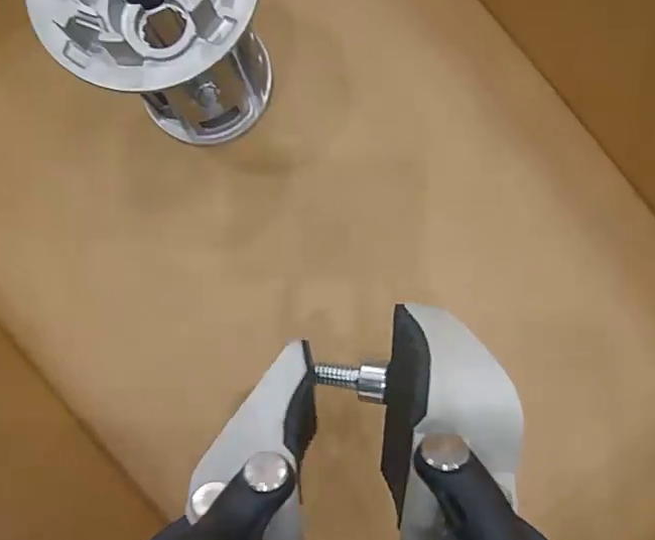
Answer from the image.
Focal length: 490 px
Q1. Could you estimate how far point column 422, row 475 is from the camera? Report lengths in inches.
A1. 3.2 in or so.

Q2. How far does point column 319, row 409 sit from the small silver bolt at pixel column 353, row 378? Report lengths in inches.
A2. ~2.5 in

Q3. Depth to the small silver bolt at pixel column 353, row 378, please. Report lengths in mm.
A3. 118 mm.

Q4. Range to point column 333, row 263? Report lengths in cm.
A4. 18.0 cm, roughly.

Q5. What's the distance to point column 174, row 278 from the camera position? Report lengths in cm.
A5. That's 18.8 cm.

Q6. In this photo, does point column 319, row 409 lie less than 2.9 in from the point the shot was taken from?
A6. No

